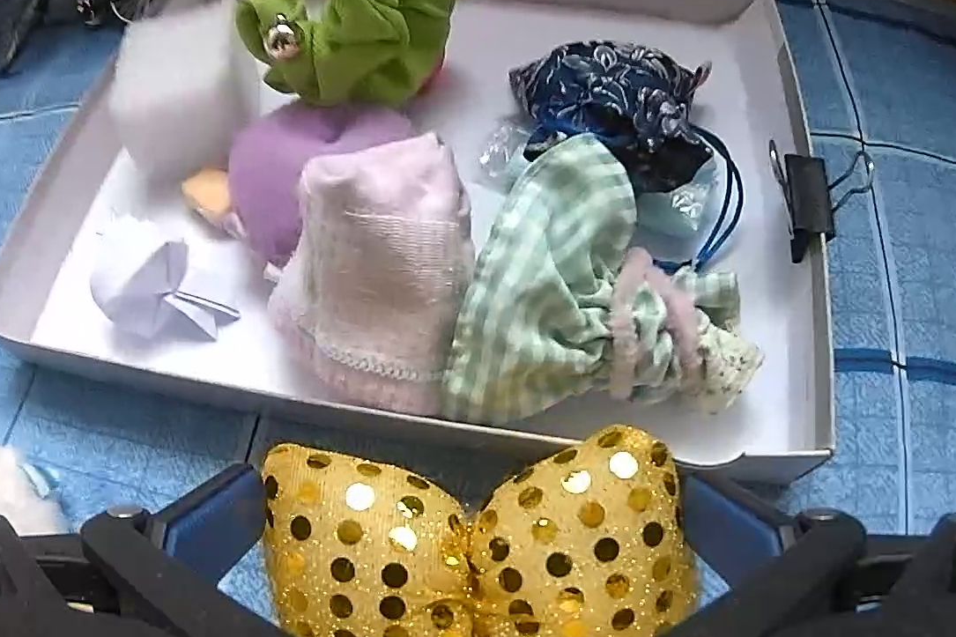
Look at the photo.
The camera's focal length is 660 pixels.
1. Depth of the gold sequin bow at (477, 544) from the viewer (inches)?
4.7 inches
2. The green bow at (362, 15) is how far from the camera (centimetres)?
20.4 centimetres
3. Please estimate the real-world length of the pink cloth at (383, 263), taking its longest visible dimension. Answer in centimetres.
7.2 centimetres
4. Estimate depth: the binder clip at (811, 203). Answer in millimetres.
194 millimetres
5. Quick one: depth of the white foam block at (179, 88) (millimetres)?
224 millimetres
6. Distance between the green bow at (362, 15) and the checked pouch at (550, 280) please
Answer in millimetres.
119 millimetres
